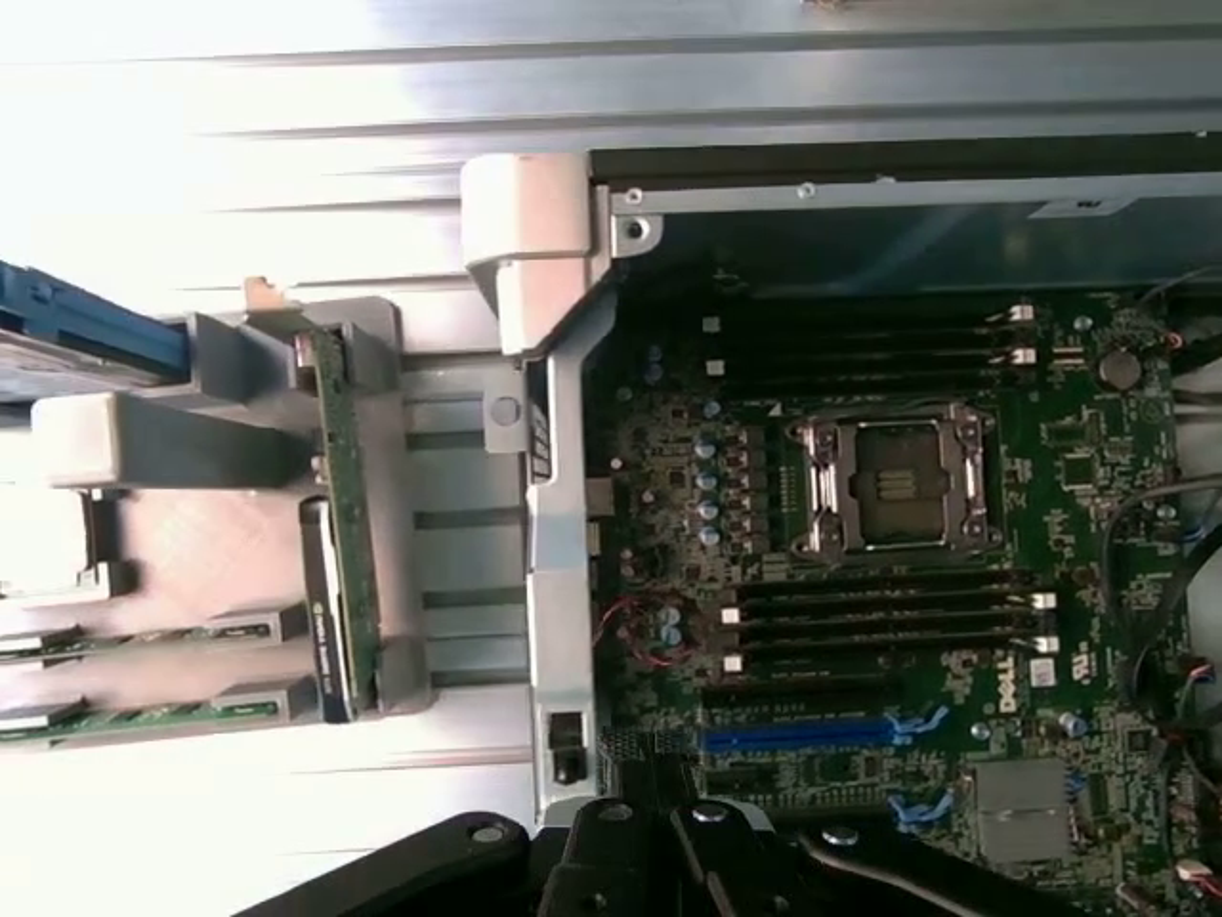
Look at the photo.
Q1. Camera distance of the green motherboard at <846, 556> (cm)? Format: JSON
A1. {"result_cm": 36.0}

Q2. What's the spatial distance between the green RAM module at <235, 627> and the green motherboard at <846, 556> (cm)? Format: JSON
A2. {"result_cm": 29.1}

